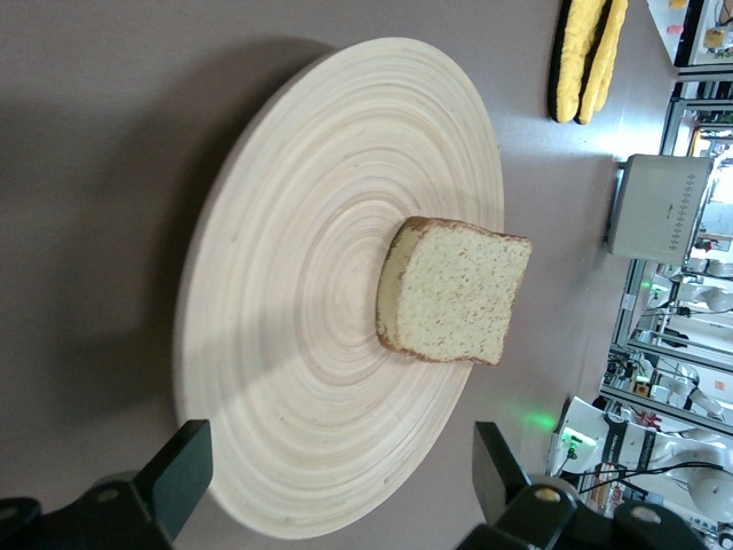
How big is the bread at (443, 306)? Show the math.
Actual span: about 10.7 cm
Edges: (429, 360), (466, 222)
Apparent span = sqrt((466 - 429)^2 + (360 - 222)^2) = 143 px
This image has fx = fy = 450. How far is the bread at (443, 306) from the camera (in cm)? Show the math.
Depth = focal length * actual span / apparent span = 450 * 10.7 / 143 = 33.7 cm
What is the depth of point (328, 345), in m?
0.277
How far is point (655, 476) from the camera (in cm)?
105.4
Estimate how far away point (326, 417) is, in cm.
28.2
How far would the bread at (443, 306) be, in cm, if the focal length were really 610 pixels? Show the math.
Depth = focal length * actual span / apparent span = 610 * 10.7 / 143 = 45.6 cm
